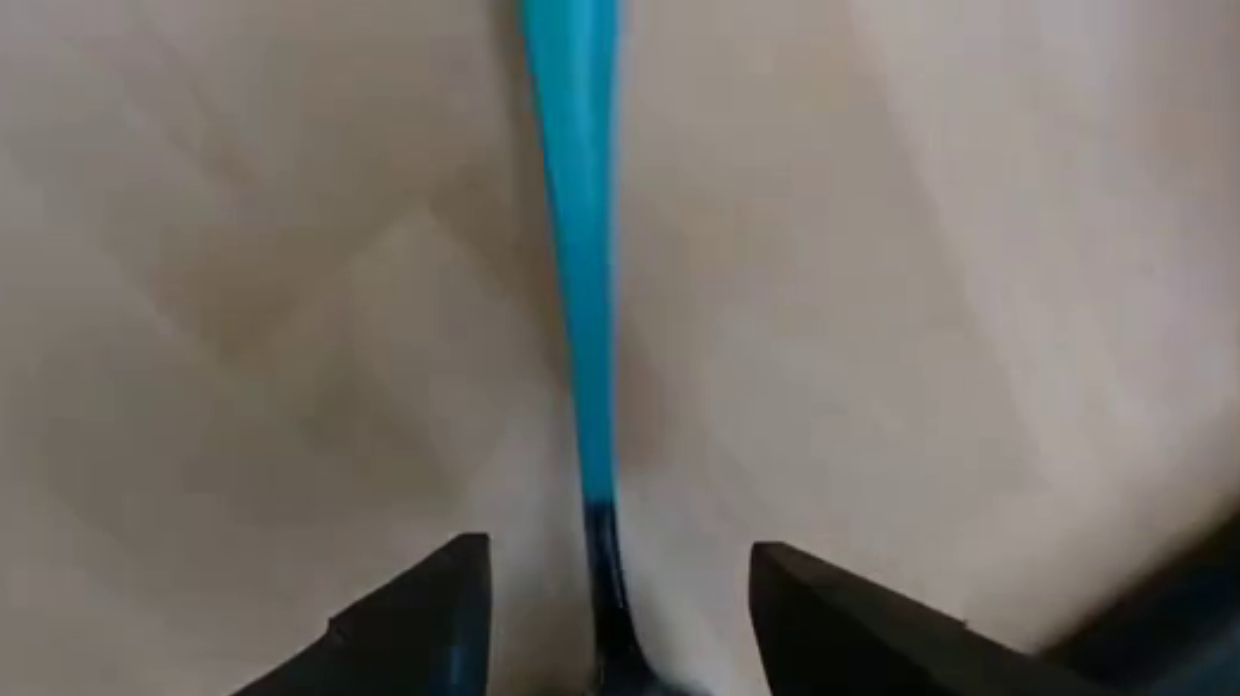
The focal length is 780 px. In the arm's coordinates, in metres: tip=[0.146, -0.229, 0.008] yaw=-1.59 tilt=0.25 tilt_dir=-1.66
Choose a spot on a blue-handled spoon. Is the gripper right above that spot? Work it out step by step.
Blue-handled spoon: at (583, 427)
Where the gripper would land: (598, 523)
Offset right in the image ≈ -0.003 m
Offset up in the image ≈ 0.017 m
Image right, in the arm's axes = (cos(yaw), sin(yaw)) = (cos(-1.59), sin(-1.59)) = (-0.019, -1.000)
Image up, in the arm's axes = (-sin(yaw), cos(yaw)) = (1.000, -0.019)
Move = offset right × image right + offset up × image up = -0.003 × (-0.019, -1.000) + 0.017 × (1.000, -0.019) = (0.017, 0.003) m
Target = tip + move = (0.146, -0.229) + (0.017, 0.003) = (0.163, -0.226) m
Distance to move = √(0.017² + 0.003²) = 0.017 m
Lined up (within 0.02 m)? 0.017 < 0.02, so yes
